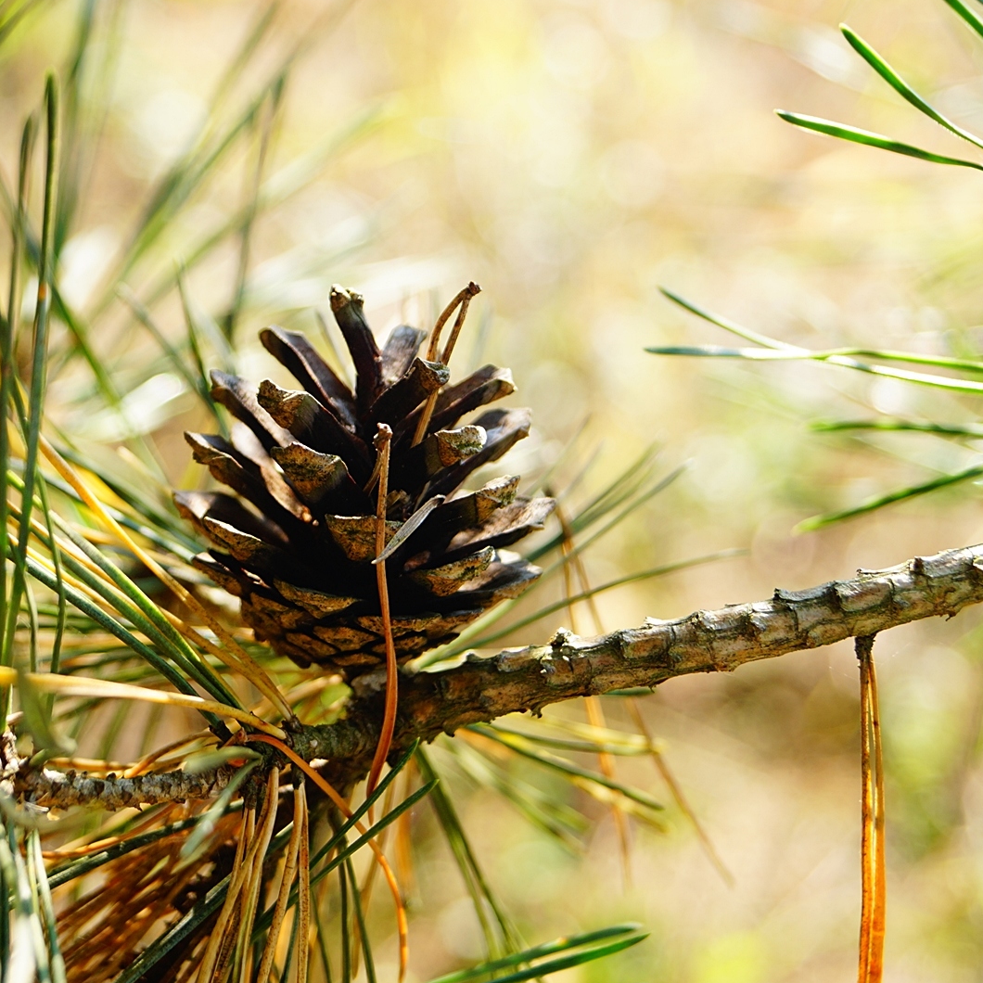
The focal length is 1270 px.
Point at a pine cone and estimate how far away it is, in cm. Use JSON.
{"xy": [335, 496], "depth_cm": 12.6}
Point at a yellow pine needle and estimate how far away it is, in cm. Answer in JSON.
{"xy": [79, 556], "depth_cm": 11.9}
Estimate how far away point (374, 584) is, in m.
0.128
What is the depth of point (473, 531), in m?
0.128
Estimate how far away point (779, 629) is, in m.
0.118
